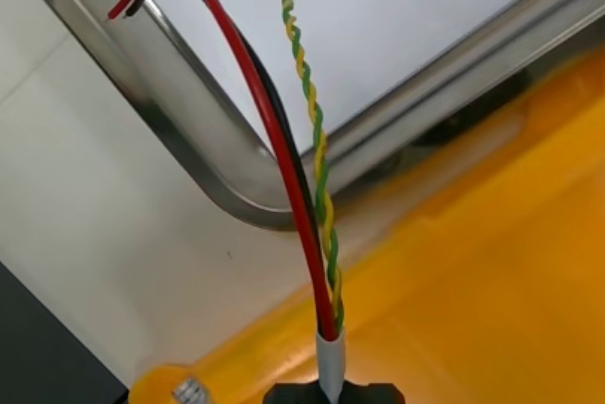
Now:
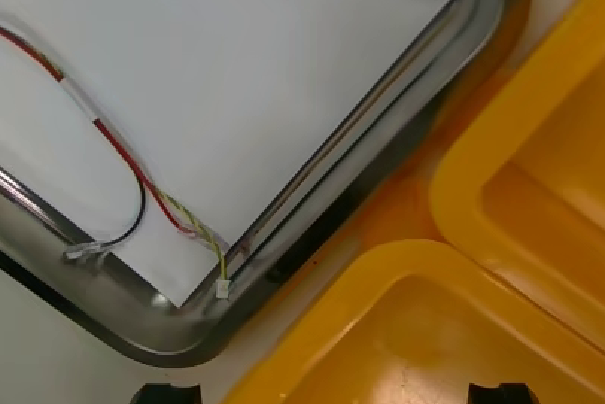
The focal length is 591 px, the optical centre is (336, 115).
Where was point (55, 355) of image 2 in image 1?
[103, 203]
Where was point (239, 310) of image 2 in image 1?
[378, 169]
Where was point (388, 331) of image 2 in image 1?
[513, 241]
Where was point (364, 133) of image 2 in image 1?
out of view
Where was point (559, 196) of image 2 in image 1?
out of view
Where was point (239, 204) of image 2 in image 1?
[397, 54]
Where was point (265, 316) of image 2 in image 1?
[378, 198]
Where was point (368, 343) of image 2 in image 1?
[486, 252]
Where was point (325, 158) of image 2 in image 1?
[519, 16]
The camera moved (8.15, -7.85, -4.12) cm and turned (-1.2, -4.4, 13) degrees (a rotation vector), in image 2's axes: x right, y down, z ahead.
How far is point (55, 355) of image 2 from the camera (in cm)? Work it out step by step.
In image 1: (103, 203)
Lens distortion: small
Without the rotation = (103, 203) rotated by (1.2, 4.4, -13) degrees = (178, 232)
Shift in x = 178 − 55 = 123 px
Pixels from centre = 178 − 336 = -158 px
Depth = (focal length × move right − pixels from centre × move ahead) ÷ shift = (591 × 8.15 − (-158) × (-4.12)) ÷ 123 = (4816.65 − 650.96) ÷ 123 = 4165.69 ÷ 123 = 33.9 cm
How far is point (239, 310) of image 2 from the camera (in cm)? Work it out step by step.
In image 1: (378, 169)
Lens distortion: small
Without the rotation = (378, 169) rotated by (1.2, 4.4, -13) degrees = (433, 141)
Shift in x = 433 − 239 = 194 px
Pixels from centre = 433 − 336 = 97 px
Depth = (focal length × move right − pixels from centre × move ahead) ÷ shift = (591 × 8.15 − 97 × (-4.12)) ÷ 194 = (4816.65 − (-399.64)) ÷ 194 = 5216.29 ÷ 194 = 26.9 cm
